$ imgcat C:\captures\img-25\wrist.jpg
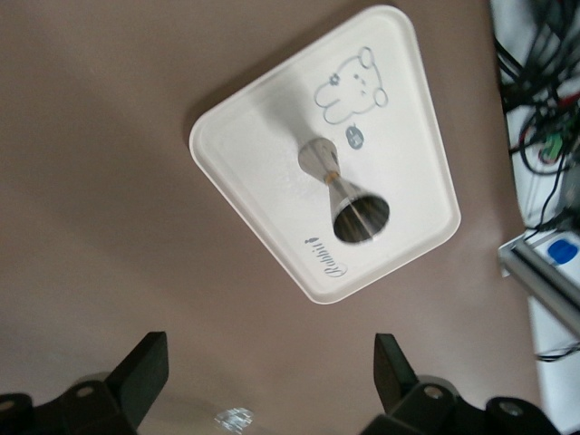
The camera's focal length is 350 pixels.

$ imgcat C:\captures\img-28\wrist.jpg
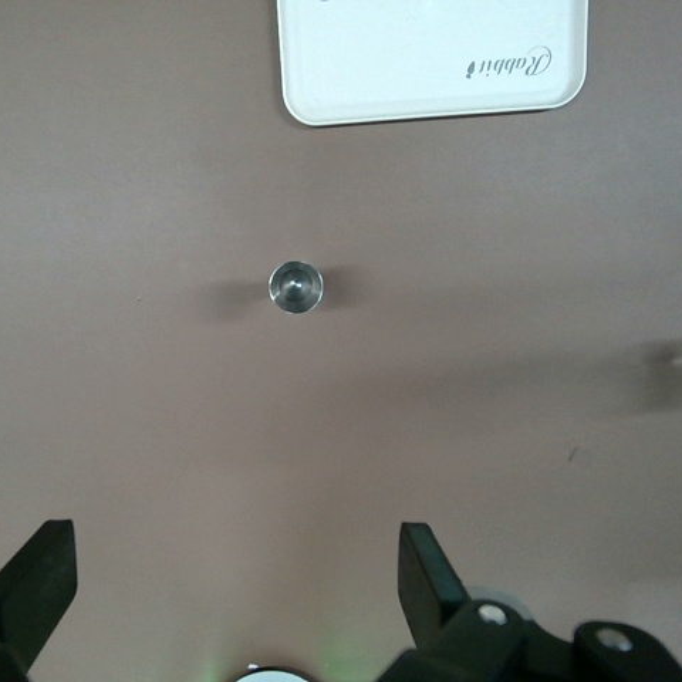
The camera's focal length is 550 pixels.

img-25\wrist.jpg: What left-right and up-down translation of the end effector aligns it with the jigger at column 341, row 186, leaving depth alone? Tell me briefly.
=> Move the gripper 4.9 cm right and 8.0 cm up.
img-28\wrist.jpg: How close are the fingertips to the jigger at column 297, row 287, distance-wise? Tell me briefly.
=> Close to 35.1 cm.
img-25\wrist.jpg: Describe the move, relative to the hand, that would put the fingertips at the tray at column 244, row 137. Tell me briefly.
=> You'd move 3.5 cm left, 12.5 cm up and 17.0 cm forward.
